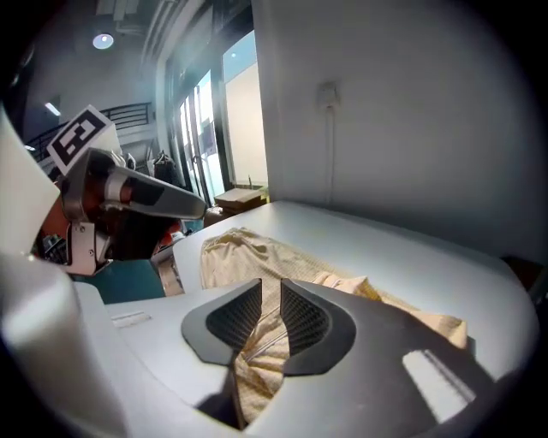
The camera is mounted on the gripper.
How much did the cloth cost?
The photo can't show what the cloth cost.
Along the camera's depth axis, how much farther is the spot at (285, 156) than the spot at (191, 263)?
About 34 cm further away.
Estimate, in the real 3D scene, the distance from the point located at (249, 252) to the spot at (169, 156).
It's about 345 cm.
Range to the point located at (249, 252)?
Roughly 32 cm.
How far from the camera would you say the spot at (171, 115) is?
The spot at (171, 115) sits about 191 cm away.
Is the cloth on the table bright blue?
No, the cloth is beige.
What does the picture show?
A dark gripper is over a crumpled beige cloth on a white table, with another robot arm carrying a black-and-white marker on the left and windows in the background.
